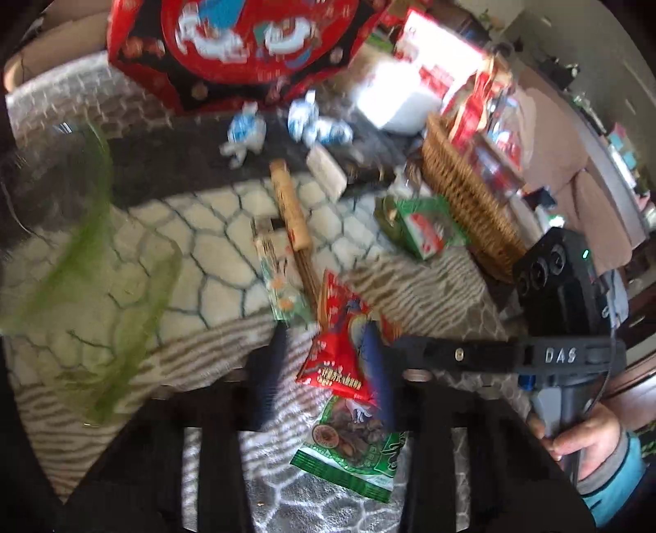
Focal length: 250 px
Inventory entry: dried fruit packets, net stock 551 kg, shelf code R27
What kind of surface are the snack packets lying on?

A patterned cloth-like covering

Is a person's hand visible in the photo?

Yes, on the right

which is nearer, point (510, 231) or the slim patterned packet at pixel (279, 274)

the slim patterned packet at pixel (279, 274)

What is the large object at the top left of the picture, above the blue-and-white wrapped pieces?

It is a big red box decorated with cartoon figures.

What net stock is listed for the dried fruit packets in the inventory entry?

551 kg

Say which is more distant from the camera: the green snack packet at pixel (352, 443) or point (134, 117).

point (134, 117)

